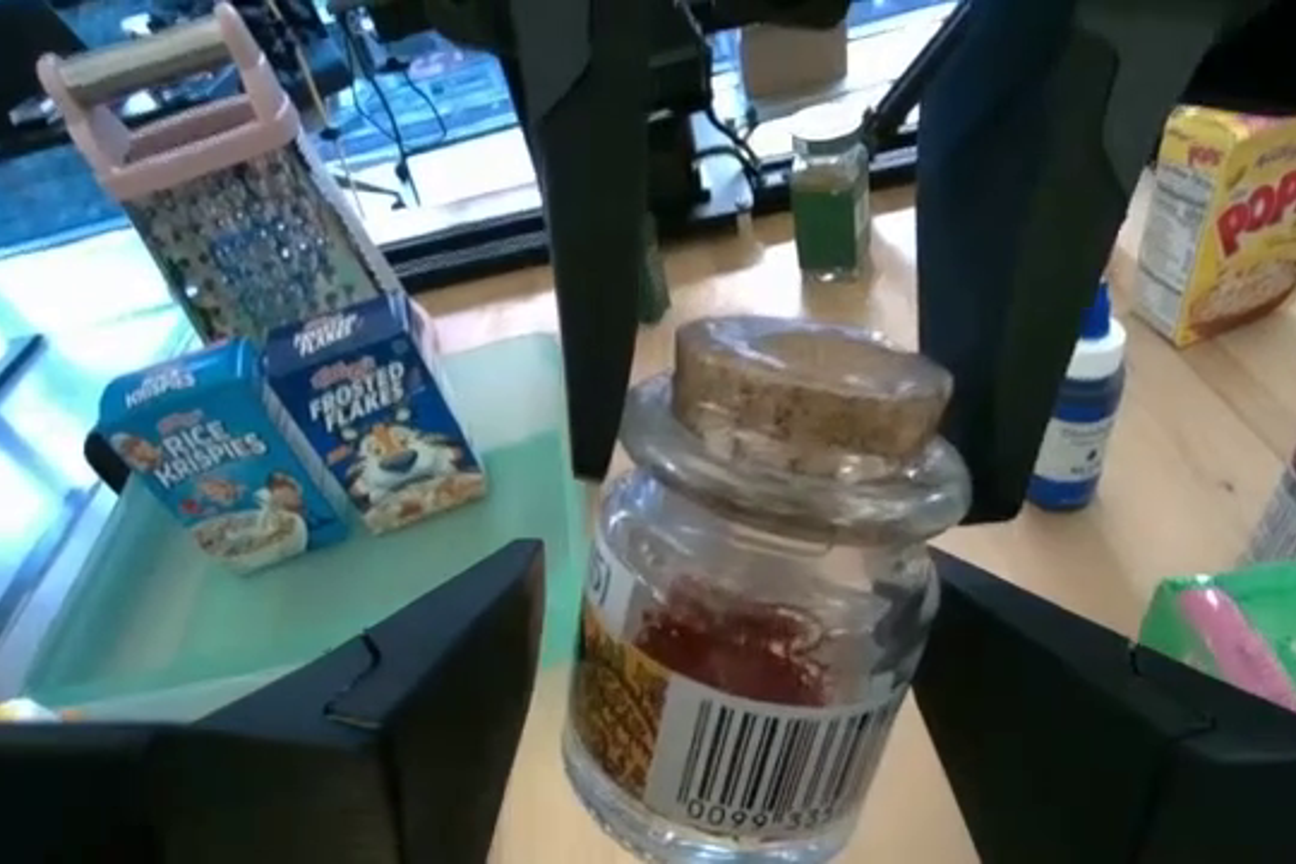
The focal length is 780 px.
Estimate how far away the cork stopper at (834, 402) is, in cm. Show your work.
True size ~ 2.6 cm
Endpoints: (672, 376), (940, 419)
Apparent size = sqrt((940 - 672)**2 + (419 - 376)**2) = 271 px
Distance = focal length * true size / apparent size = 780 * 2.6 / 271 = 7.5 cm
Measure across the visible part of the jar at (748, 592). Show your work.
True size ~ 3.7 cm
Endpoints: (591, 554), (924, 636)
Apparent size = sqrt((924 - 591)**2 + (636 - 554)**2) = 343 px
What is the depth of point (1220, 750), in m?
0.06
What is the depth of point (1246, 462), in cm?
36.8
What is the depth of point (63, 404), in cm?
237.9
